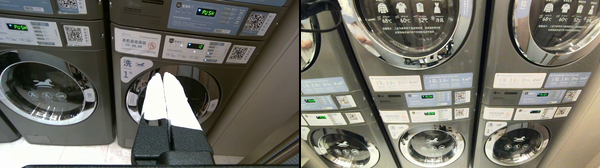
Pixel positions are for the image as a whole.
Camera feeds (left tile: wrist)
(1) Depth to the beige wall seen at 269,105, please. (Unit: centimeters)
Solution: 88.4 centimeters
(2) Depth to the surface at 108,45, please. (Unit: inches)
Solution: 28.1 inches
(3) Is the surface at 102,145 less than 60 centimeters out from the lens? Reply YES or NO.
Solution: NO
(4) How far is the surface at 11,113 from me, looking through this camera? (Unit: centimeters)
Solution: 92.3 centimeters
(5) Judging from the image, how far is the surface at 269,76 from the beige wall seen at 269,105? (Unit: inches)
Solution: 9.1 inches
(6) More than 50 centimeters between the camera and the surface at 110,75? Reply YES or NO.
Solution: YES
